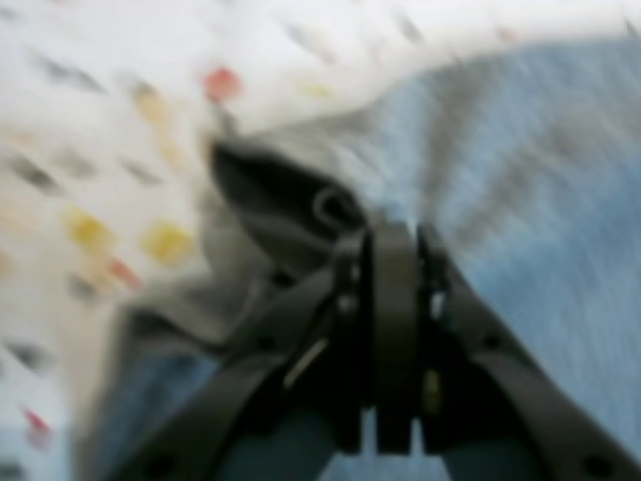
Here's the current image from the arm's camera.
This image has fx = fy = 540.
(1) Please tell me the depth of the spot at x=519, y=406 as seen from the camera. (in meters) Tell me briefly.
Solution: The depth is 0.068 m.
(2) At what distance from the camera does the spot at x=480, y=123 appear, in meters? Tell me briefly.
Solution: The camera is 0.206 m from the spot at x=480, y=123.
(3) Along the viewing direction, how far away is the spot at x=634, y=324, in meters? Tell me briefly.
Solution: Somewhere near 0.203 m.
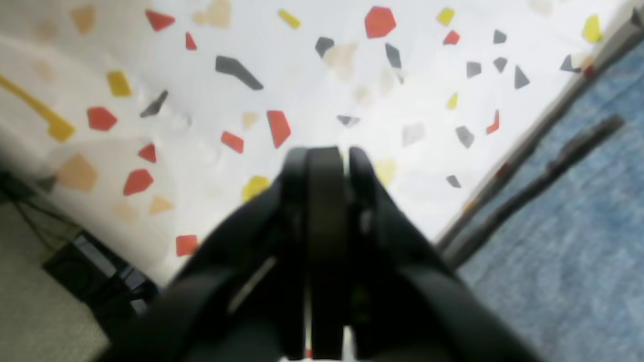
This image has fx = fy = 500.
(4) Please tell me the depth of the spot at x=300, y=68 as seen from the camera. (in meters) Tell me briefly.
Solution: The depth is 0.196 m.
(5) At what distance from the camera does the spot at x=475, y=109 appear, in meters? Tell me briefly.
Solution: The camera is 0.220 m from the spot at x=475, y=109.
(6) Along the viewing direction, how far away is the spot at x=216, y=147, in meters? Tell me briefly.
Solution: Somewhere near 0.188 m.
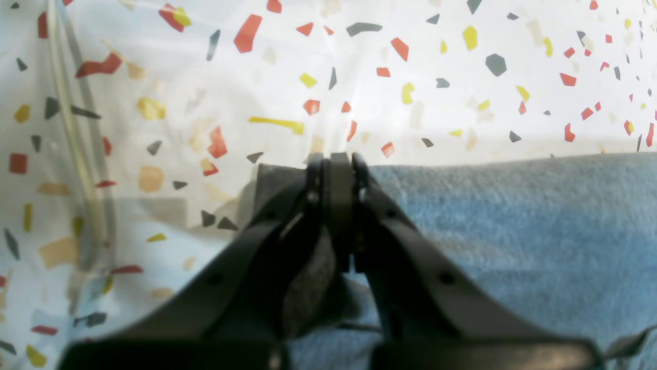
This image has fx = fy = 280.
(7) Please tell me the depth of the spot at x=579, y=35 as seen from the camera. (in meters) Tell me briefly.
Solution: The depth is 0.193 m.
(8) At what distance from the camera does the spot at x=139, y=243 appear, in meters? Tell me briefly.
Solution: The camera is 0.141 m from the spot at x=139, y=243.
(9) Along the viewing direction, how far away is the spot at x=414, y=124, in meters? Tell me briefly.
Solution: Somewhere near 0.168 m.
